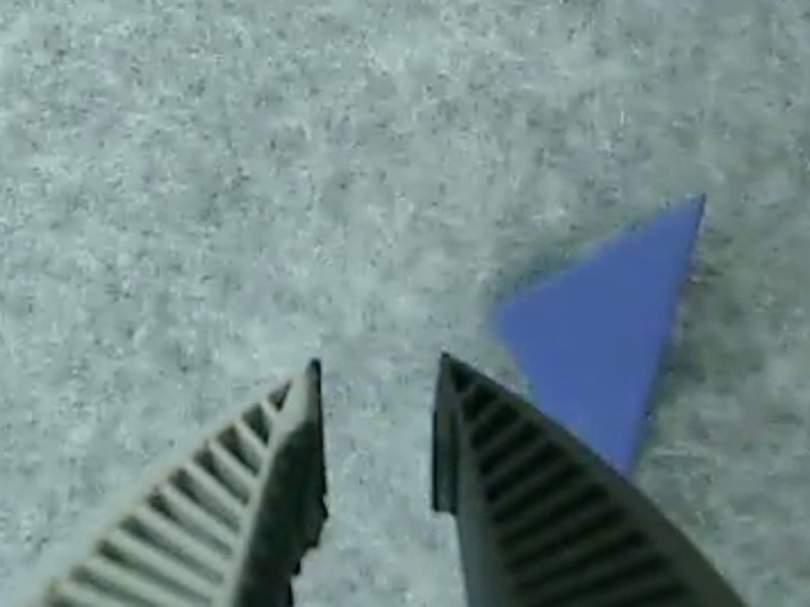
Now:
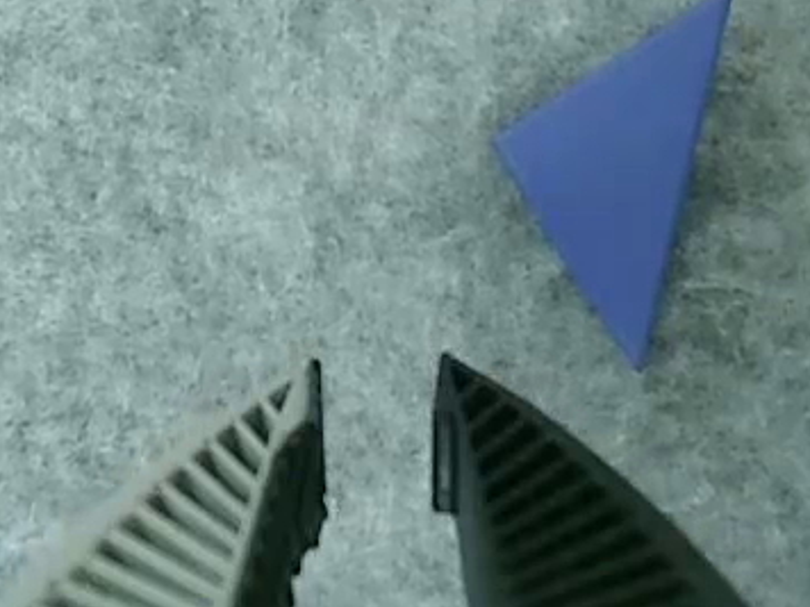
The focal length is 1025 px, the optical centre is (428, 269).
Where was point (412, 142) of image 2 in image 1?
[419, 306]
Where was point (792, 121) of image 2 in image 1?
[754, 312]
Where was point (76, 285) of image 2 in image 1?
[105, 414]
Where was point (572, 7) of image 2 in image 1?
[566, 200]
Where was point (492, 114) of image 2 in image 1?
[492, 287]
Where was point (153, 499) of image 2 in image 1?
on the gripper
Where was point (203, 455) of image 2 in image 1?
on the gripper
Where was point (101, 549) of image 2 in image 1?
on the gripper
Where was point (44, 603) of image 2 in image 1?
on the gripper
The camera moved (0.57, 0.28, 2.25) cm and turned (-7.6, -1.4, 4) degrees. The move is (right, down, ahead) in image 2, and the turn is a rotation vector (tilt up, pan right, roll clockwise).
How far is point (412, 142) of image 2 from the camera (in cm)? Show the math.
In image 1: (419, 306)
Lens distortion: small
Without the rotation = (419, 306) rotated by (7.6, 1.4, -4) degrees = (442, 169)
Shift in x = 442 − 412 = 30 px
Pixels from centre = 442 − 428 = 14 px
Depth = (focal length × move right − pixels from centre × move ahead) / shift = (1025 × 0.57 − 14 × 2.25) / 30 = (584.25 − 31.5) / 30 = 552.75 / 30 = 18.4 cm
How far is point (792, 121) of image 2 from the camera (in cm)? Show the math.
In image 1: (754, 312)
Lens distortion: small
Without the rotation = (754, 312) rotated by (7.6, 1.4, -4) degrees = (781, 152)
Shift in y = 152 − 121 = 31 px
Pixels from centre = 152 − 269 = -117 px
Depth = (focal length × move down − pixels from centre × move ahead) / shift = (1025 × 0.28 − (-117) × 2.25) / 31 = (287 − (-263.25)) / 31 = 550.25 / 31 = 17.8 cm
